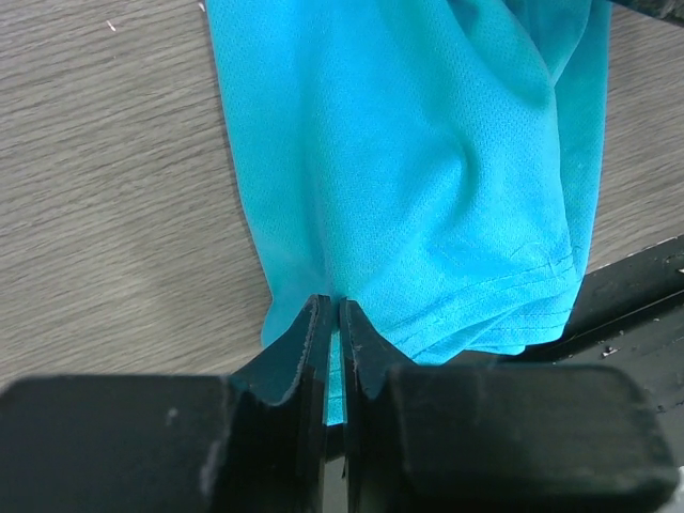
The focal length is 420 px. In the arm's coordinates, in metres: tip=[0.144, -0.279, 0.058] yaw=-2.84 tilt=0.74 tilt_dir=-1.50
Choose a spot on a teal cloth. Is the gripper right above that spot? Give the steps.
Teal cloth: pixel (417, 139)
Going straight down, the gripper lands at: (313, 282)
Offset right in the picture ≈ 0.034 m
Offset up in the picture ≈ 0.061 m
Picture right, in the arm's axes = (cos(yaw), sin(yaw)) = (cos(-2.84), sin(-2.84)) = (-0.955, -0.297)
Picture up, in the arm's axes = (-sin(yaw), cos(yaw)) = (0.297, -0.955)
Move = offset right · picture right + offset up · picture up = 0.034 · (-0.955, -0.297) + 0.061 · (0.297, -0.955) = (-0.014, -0.068) m
Goal = tip + move = (0.144, -0.279) + (-0.014, -0.068) = (0.130, -0.347) m
Length of the move = √((-0.014)² + (-0.068)²) = 0.069 m
Lined up (within 0.02 m)? 0.069 ≥ 0.02, so no
